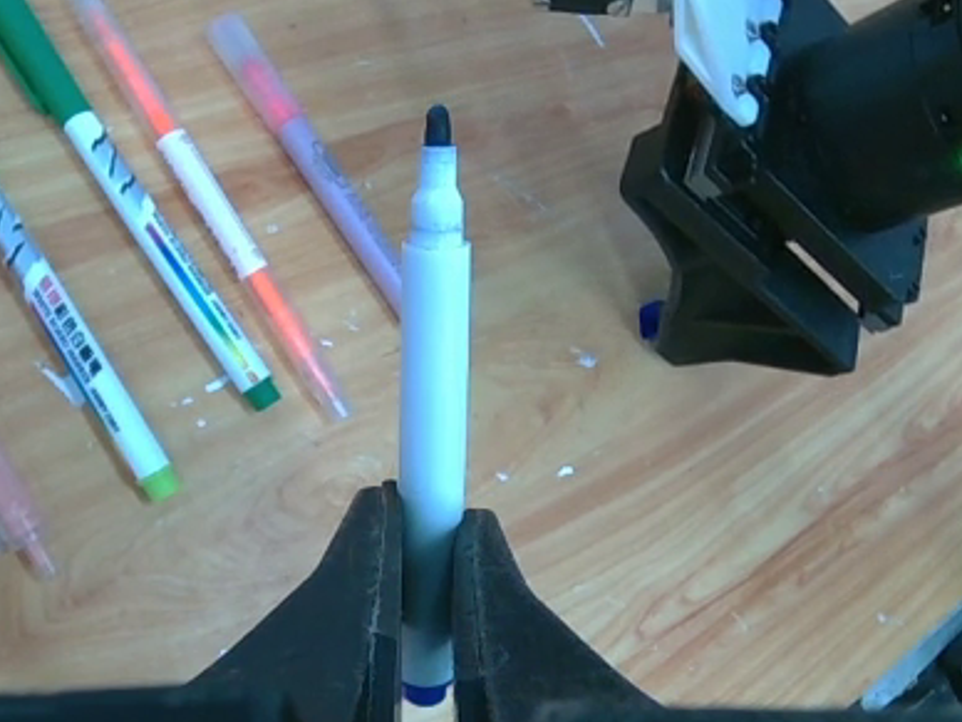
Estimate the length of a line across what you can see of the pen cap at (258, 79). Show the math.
Physical span ~ 3.9 cm
Edges: (217, 18), (286, 121)
Span in the image = sqrt((286 - 217)**2 + (121 - 18)**2) = 124 px
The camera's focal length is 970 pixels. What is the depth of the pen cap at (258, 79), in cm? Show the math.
Depth = focal length * physical span / span in the image = 970 * 3.9 / 124 = 30.5 cm
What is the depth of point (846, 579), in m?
0.40
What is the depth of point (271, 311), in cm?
29.7
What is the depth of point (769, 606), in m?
0.37
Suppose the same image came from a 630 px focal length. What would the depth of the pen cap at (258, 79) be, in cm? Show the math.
Depth = focal length * physical span / span in the image = 630 * 3.9 / 124 = 19.8 cm
